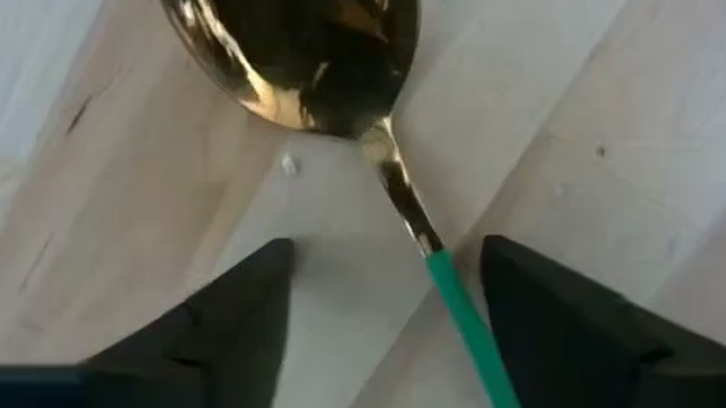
**A scanner reads this picture one horizontal line at a time, beginning with the top line. Which of the gold spoon located at x=283, y=8 or the green handle located at x=473, y=336 does it reach first?
(A) the gold spoon (B) the green handle**
A

**Seen by the camera, which item is not farther left, the gold spoon located at x=283, y=8 or the green handle located at x=473, y=336?
(A) the green handle (B) the gold spoon**
A

**Suppose the camera faces due south. Is the green handle located at x=473, y=336 on the east or west side of the gold spoon located at x=283, y=8?
(A) west (B) east**
A

